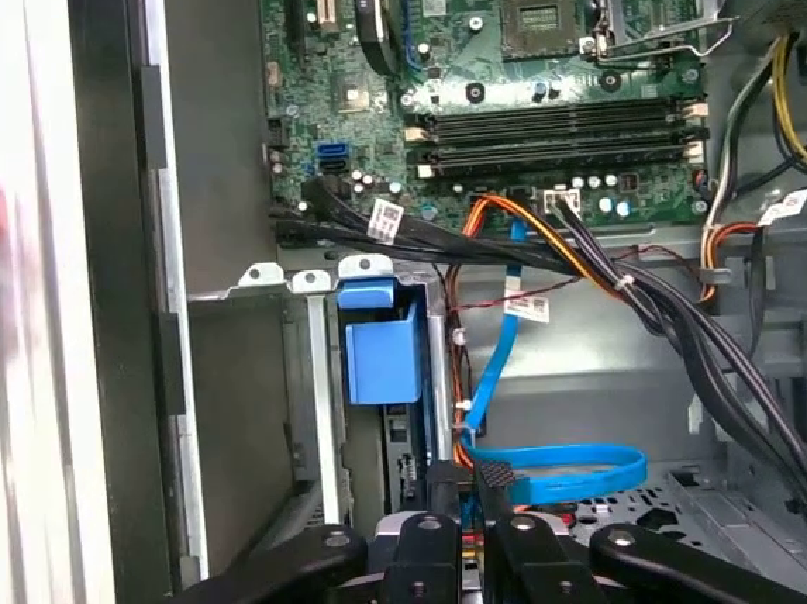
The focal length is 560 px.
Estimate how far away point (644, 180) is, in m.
0.310
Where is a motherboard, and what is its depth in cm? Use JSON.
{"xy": [444, 68], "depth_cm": 31.7}
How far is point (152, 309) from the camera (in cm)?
16.9
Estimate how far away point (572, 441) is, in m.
0.334
